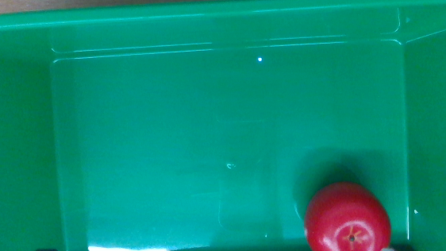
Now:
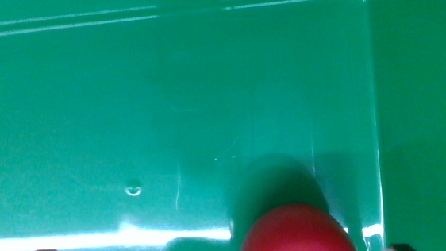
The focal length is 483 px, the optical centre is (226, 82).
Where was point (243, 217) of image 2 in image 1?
[306, 193]
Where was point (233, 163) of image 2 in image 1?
[301, 153]
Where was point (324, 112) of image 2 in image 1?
[369, 121]
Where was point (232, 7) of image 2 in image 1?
[307, 44]
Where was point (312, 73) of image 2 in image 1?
[361, 93]
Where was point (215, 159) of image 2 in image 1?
[288, 149]
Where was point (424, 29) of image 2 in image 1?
[441, 66]
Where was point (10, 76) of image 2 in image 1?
[155, 83]
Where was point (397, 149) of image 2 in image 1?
[420, 149]
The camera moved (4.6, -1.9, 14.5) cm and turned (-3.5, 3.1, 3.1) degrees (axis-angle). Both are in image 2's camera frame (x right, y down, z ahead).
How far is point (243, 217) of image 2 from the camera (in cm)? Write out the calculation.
Same point in image 1: (306, 193)
Lens distortion: small
Corrected for the turn = (306, 193) rotated by (3.5, -3.1, -3.1) degrees = (284, 158)
Shift in y = 158 - 217 = -59 px
Pixels from centre = 158 - 82 = 76 px
Depth = (focal length * move down - pixels from centre * move ahead) / shift = (483 * (-1.9) - 76 * 14.5) / (-59) = (-917.7 - 1102) / (-59) = -2019.7 / (-59) = 34.2 cm
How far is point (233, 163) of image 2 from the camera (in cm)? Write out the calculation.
Same point in image 1: (301, 153)
Lens distortion: small
Corrected for the turn = (301, 153) rotated by (3.5, -3.1, -3.1) degrees = (277, 119)
Shift in x = 277 - 233 = 44 px
Pixels from centre = 277 - 226 = 51 px
Depth = (focal length * move right - pixels from centre * move ahead) / shift = (483 * 4.6 - 51 * 14.5) / 44 = (2221.8 - 739.5) / 44 = 1482.3 / 44 = 33.7 cm
